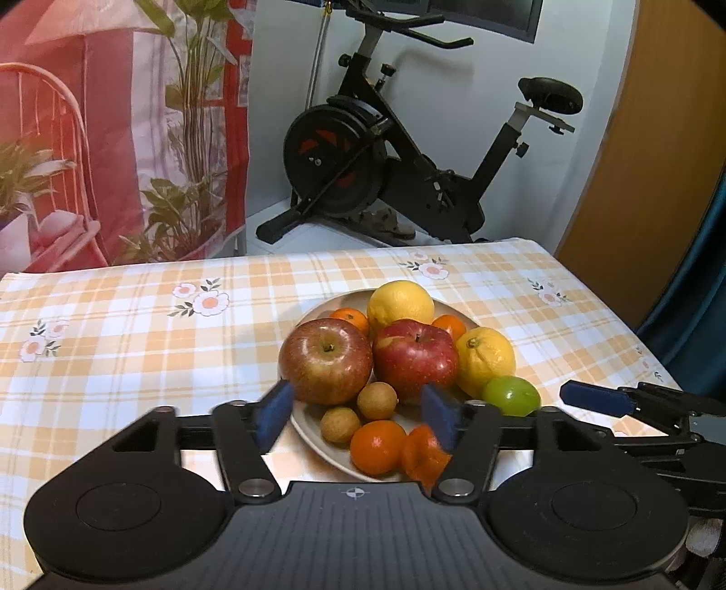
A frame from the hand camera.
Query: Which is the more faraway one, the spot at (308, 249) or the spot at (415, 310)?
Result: The spot at (308, 249)
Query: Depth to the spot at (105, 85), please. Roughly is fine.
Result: Roughly 0.36 meters
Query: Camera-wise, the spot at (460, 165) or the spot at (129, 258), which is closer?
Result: The spot at (129, 258)
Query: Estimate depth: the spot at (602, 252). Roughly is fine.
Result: Roughly 0.66 meters
